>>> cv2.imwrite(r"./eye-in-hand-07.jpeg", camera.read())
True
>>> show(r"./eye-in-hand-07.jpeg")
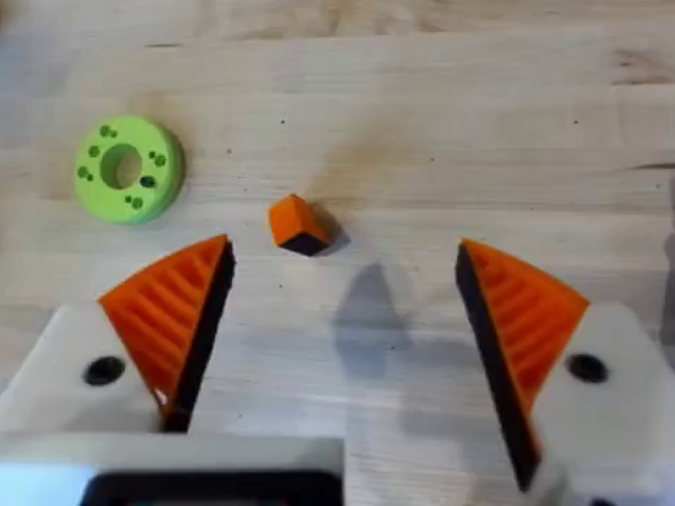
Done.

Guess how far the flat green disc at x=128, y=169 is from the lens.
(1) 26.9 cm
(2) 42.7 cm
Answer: (2) 42.7 cm
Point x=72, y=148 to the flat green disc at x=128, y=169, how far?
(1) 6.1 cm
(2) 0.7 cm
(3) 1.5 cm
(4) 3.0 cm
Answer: (1) 6.1 cm
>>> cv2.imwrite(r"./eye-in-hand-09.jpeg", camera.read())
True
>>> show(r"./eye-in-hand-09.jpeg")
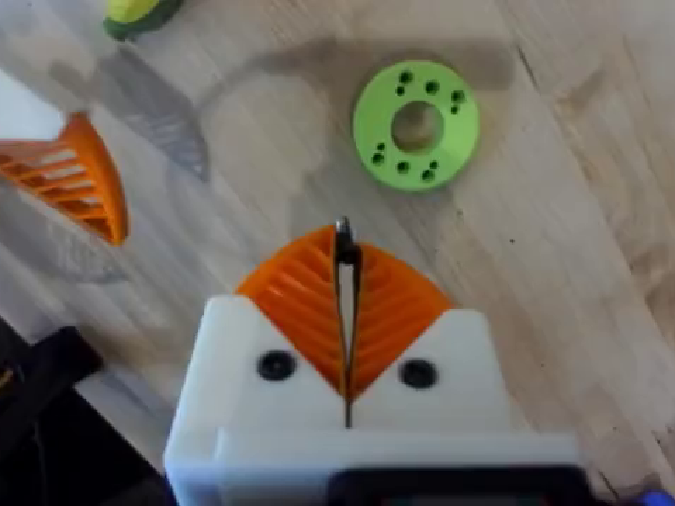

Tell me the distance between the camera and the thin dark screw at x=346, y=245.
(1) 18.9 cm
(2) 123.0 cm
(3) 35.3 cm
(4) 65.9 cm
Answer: (1) 18.9 cm
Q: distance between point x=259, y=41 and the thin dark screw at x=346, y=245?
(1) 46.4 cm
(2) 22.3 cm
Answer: (2) 22.3 cm
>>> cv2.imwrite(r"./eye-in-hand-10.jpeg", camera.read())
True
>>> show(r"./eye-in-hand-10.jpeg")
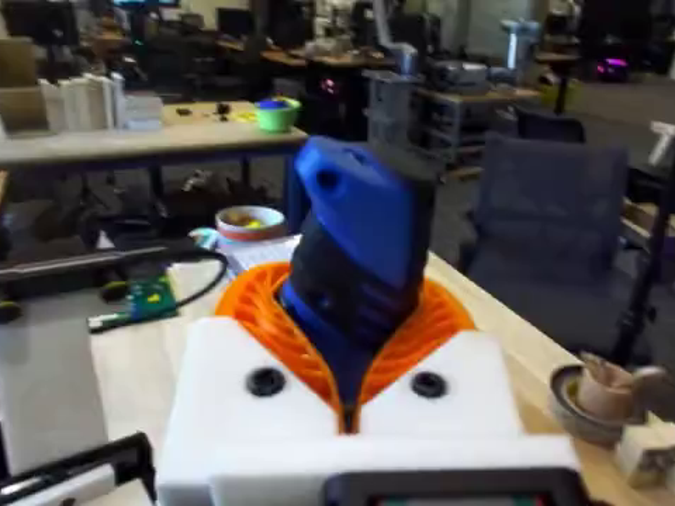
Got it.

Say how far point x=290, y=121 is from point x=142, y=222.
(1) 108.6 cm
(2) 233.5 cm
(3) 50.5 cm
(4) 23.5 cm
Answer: (1) 108.6 cm
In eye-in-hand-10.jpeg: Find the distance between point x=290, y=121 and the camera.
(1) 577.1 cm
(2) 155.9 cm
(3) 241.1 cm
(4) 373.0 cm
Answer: (3) 241.1 cm
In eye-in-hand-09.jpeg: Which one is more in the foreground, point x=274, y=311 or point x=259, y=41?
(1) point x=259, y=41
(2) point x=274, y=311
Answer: (2) point x=274, y=311
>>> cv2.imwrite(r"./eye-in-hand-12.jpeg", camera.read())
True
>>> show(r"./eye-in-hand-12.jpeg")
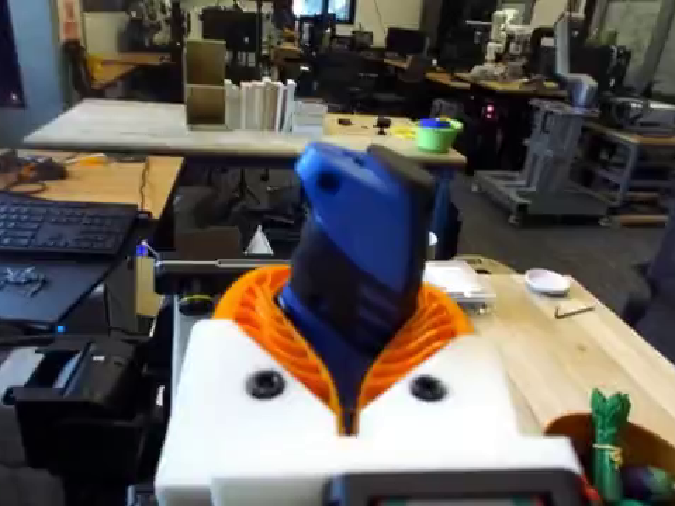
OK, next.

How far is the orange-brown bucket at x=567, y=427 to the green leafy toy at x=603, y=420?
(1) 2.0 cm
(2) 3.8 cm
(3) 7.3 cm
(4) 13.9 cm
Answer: (2) 3.8 cm
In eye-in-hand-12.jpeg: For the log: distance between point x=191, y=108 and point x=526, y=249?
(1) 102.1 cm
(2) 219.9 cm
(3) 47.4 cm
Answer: (2) 219.9 cm
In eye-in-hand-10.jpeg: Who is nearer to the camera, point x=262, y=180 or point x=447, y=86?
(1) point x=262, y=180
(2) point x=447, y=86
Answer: (1) point x=262, y=180
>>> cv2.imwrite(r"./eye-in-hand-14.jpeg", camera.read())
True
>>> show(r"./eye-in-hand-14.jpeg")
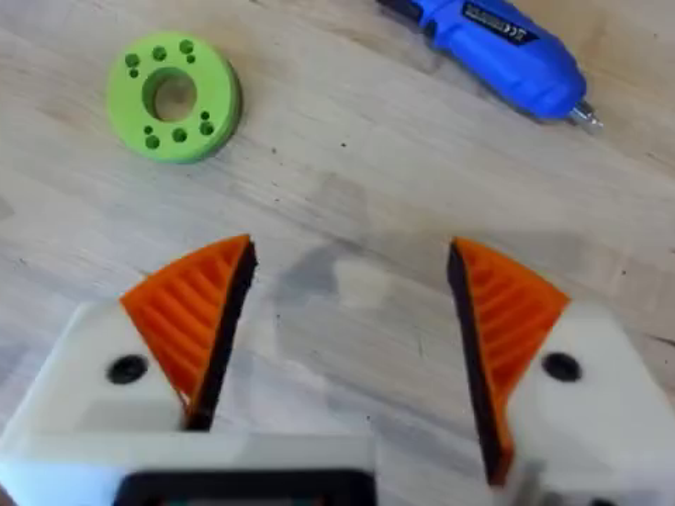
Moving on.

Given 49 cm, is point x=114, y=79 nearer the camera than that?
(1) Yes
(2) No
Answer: (1) Yes
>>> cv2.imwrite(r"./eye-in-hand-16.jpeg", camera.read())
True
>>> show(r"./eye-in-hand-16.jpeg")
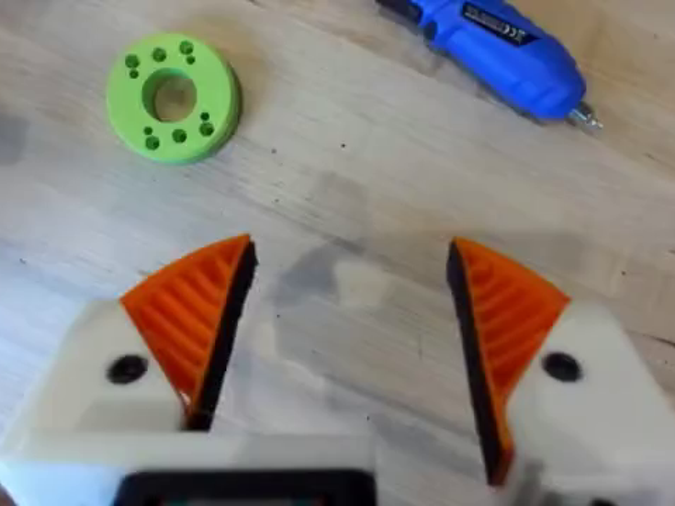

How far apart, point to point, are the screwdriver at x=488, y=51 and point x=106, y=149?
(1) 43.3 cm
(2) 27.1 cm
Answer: (2) 27.1 cm
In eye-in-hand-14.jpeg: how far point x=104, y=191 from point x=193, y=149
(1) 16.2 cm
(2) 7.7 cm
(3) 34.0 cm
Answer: (2) 7.7 cm
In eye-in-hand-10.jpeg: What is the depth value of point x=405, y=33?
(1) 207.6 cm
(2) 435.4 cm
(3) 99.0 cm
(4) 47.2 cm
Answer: (2) 435.4 cm
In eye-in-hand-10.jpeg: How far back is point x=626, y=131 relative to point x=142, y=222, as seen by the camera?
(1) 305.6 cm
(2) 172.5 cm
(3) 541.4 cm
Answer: (2) 172.5 cm
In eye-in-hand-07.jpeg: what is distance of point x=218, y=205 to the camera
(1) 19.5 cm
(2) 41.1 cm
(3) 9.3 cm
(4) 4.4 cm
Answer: (2) 41.1 cm
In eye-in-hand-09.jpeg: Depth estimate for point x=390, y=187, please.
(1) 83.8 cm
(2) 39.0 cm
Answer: (2) 39.0 cm
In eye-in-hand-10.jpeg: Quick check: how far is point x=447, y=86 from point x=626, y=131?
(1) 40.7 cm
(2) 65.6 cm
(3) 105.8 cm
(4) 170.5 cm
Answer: (4) 170.5 cm
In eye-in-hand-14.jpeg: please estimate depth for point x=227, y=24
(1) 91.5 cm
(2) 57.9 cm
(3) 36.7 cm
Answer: (3) 36.7 cm
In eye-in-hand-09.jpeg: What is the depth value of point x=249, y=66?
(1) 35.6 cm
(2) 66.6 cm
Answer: (1) 35.6 cm
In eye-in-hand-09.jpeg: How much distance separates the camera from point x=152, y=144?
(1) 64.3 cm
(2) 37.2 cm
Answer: (2) 37.2 cm
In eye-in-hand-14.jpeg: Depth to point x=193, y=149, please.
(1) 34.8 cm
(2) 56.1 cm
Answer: (1) 34.8 cm
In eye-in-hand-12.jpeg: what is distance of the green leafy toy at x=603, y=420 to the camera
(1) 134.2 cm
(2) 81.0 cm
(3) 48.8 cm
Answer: (3) 48.8 cm
